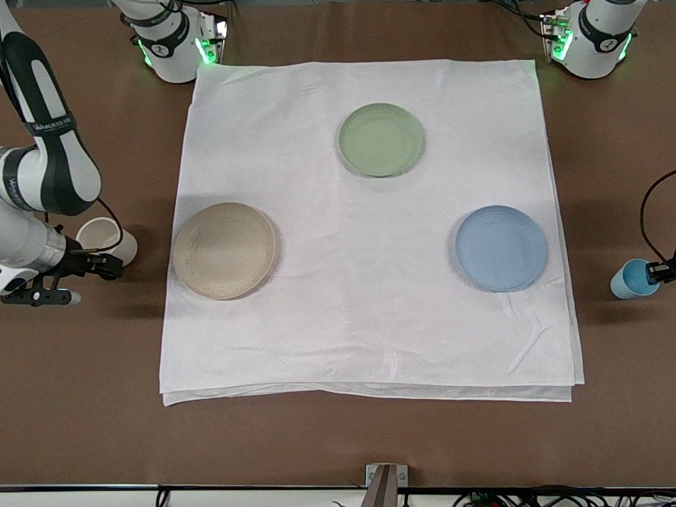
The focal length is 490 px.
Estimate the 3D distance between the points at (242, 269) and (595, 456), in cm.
83.0
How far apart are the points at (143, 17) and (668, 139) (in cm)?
126.6
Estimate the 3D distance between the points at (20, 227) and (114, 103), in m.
0.653
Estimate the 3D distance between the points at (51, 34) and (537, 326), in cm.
148.9
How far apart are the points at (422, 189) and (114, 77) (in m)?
0.875
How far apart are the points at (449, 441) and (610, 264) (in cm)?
52.6
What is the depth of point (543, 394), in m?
1.005
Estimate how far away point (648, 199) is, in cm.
115.1
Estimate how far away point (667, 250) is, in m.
1.105
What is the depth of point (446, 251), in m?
1.112
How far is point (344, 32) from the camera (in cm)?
133.0
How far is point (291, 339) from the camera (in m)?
1.049
